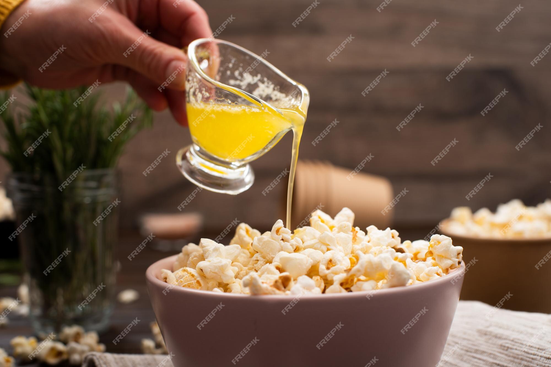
Q: How wide must the gripper open to fit around the glass gravy boat?
A: 8.1 cm.
Q: Compute the depth of the glass gravy boat in camera coordinates.
A: 40.7 cm.
